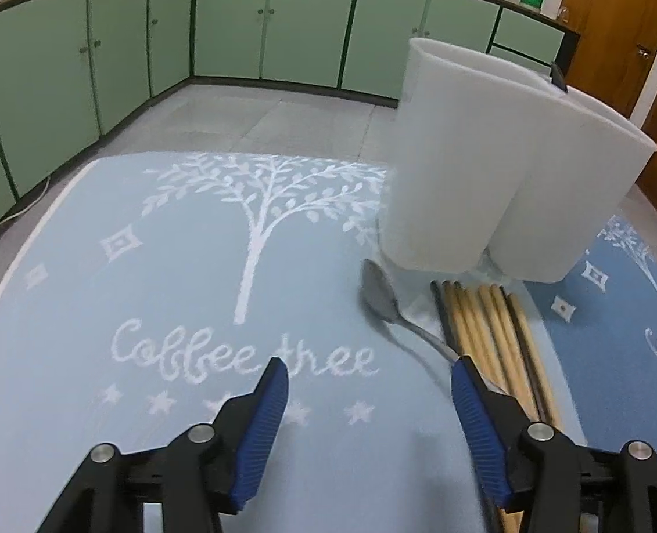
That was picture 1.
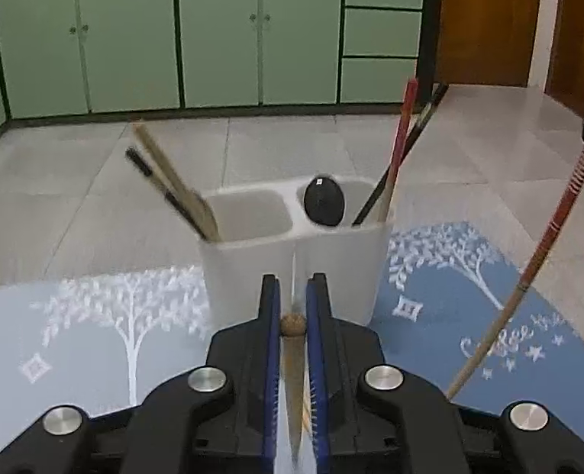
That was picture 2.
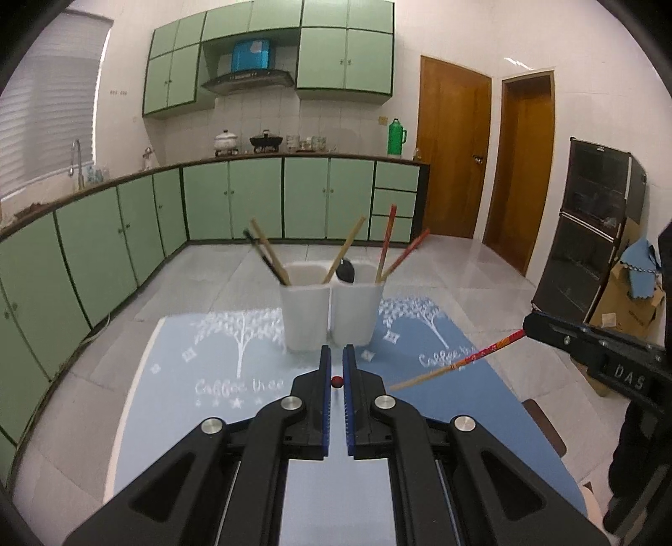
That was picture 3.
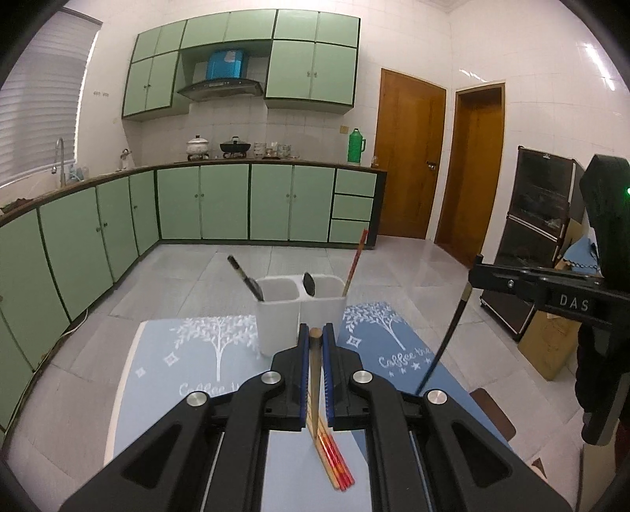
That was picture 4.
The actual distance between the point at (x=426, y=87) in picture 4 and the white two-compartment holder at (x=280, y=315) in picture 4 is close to 122.0 inches.
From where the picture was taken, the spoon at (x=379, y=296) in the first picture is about 7.5 inches away.
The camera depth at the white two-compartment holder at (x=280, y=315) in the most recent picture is 13.8 inches.
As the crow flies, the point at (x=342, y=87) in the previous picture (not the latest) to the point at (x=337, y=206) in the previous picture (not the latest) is 40.6 inches.
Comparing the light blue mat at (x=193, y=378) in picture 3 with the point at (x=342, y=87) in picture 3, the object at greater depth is the point at (x=342, y=87) in picture 3.
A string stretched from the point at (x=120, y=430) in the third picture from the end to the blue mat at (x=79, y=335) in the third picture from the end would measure 14.1 inches.
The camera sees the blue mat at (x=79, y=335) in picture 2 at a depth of 15.3 inches.
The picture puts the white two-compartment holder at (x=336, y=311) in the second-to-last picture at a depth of 14.5 inches.
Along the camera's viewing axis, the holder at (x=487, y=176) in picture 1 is 6.1 inches out.
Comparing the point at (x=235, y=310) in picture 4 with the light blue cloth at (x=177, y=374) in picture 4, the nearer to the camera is the light blue cloth at (x=177, y=374) in picture 4.
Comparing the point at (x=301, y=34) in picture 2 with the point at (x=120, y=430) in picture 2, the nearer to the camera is the point at (x=120, y=430) in picture 2.
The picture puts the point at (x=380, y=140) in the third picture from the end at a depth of 75.8 inches.
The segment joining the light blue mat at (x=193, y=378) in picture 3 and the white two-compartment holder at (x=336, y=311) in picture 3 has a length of 9.3 inches.
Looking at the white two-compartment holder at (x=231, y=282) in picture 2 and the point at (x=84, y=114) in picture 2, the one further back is the point at (x=84, y=114) in picture 2.
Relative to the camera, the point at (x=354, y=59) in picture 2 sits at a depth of 78.8 inches.
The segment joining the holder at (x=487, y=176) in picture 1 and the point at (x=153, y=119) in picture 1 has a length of 70.4 inches.
